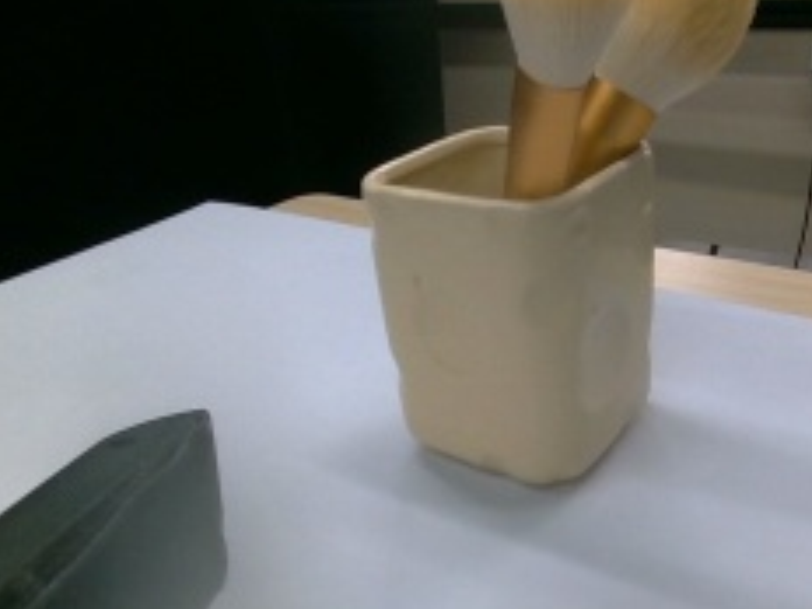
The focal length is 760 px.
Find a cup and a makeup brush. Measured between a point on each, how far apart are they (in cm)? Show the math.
Cup: pixel (512, 278), depth ≈ 22.8 cm
Makeup brush: pixel (565, 5), depth ≈ 17.6 cm
Offset in the image plane ≈ 5.8 cm
Depth offset = 22.8 - 17.6 = 5.2 cm
Distance = sqrt(offset in the image plane^2 + depth offset^2) = sqrt(5.8^2 + 5.2^2) = 7.8 cm
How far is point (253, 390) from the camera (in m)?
0.356
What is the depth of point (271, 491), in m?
0.289
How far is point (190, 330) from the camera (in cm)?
41.7
